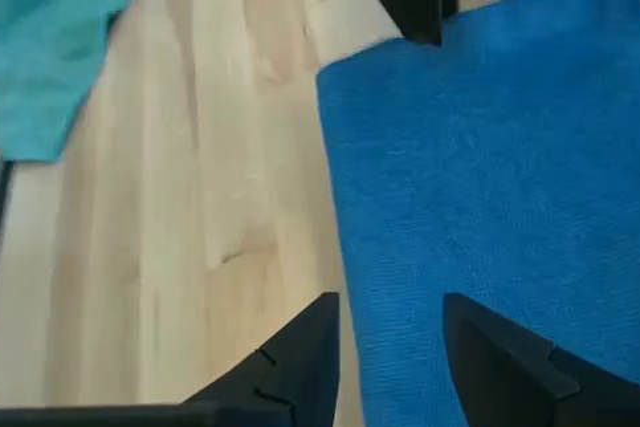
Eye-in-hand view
Operator: How big is the gap between the gripper tips and the blue towel seen at (535, 199)?
(A) 8.4 cm
(B) 11.9 cm
Robot: (A)
Operator: In the direction the fingers point, how far is the teal towel seen at (32, 60) ahead of the jaws?
(A) 48.4 cm
(B) 30.4 cm
Robot: (B)
Operator: How far vertically does the teal towel seen at (32, 60) sit from the gripper's forward line, in the gripper's own frame?
(A) down: 6.9 cm
(B) up: 6.9 cm
Robot: (B)
Operator: Estimate how far the teal towel seen at (32, 60) sits to the left or right of the gripper tips.
(A) left: 29.5 cm
(B) right: 29.5 cm
Robot: (A)
